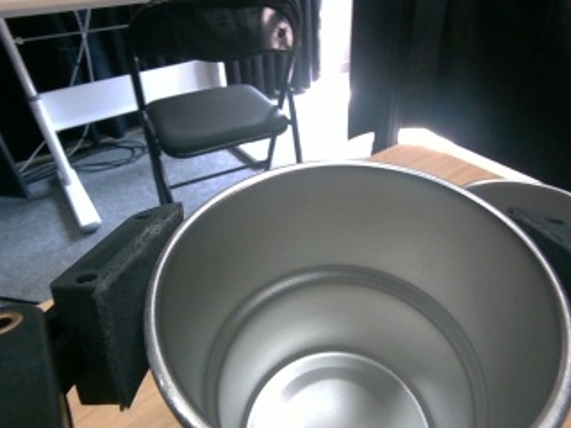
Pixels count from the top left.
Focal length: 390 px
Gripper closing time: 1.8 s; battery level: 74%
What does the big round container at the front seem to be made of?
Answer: It seems to be made of metal, probably stainless steel.
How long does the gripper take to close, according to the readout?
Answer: 1.8 seconds
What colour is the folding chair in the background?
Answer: The folding chair is black.
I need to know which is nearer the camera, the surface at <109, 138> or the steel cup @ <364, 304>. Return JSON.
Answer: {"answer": "steel cup @ <364, 304>"}
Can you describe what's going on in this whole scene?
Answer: A large, empty silvery container fills the foreground, seen from above between dark gripper parts, with part of a similar one at the right edge. They appear to be on a light wooden surface. Behind them are a folding chair, a white-legged table, grey carpet and dark curtains, with bright light coming in.
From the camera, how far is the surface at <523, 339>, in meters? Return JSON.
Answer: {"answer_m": 0.07}
